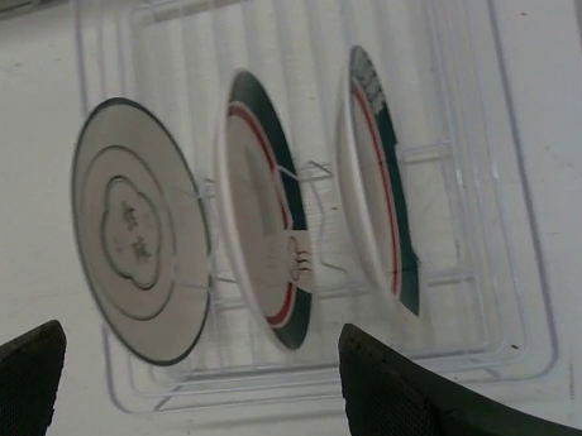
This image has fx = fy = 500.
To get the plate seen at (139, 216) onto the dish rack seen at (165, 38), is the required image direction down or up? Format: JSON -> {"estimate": "up"}
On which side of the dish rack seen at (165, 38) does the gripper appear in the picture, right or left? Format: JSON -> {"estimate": "right"}
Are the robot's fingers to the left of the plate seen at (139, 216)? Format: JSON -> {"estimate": false}
